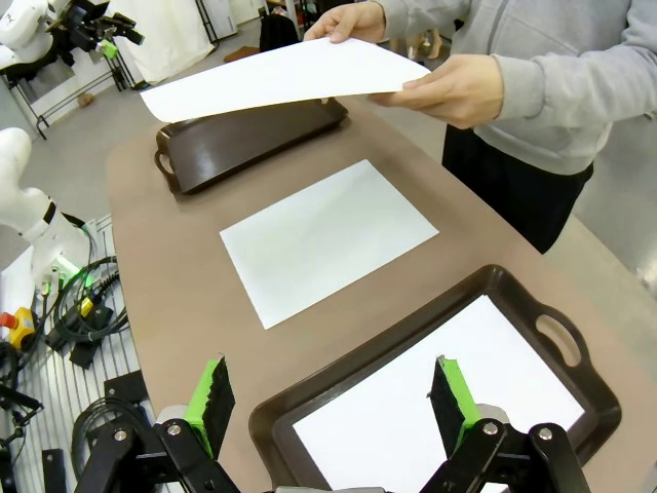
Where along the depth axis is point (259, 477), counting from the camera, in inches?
15.1 in

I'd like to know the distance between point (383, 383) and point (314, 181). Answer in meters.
0.375 m

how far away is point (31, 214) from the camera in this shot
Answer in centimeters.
62.4 cm

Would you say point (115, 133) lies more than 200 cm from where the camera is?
Yes

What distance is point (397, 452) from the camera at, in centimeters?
37.8 cm

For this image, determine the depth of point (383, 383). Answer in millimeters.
429 mm

